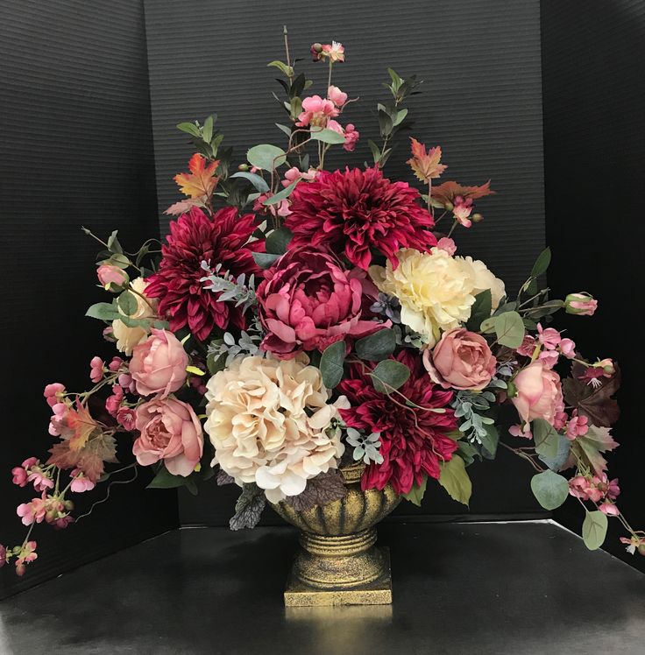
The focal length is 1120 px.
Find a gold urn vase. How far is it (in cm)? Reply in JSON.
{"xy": [342, 547], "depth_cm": 150.9}
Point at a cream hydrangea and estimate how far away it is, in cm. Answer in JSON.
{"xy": [272, 424], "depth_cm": 132.8}
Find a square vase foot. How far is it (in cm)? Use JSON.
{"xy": [342, 595], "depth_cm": 150.2}
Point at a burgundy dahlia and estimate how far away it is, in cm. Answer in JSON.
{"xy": [358, 215], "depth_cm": 131.8}
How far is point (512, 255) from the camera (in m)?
1.778
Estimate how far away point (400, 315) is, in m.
1.364
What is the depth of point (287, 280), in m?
1.315
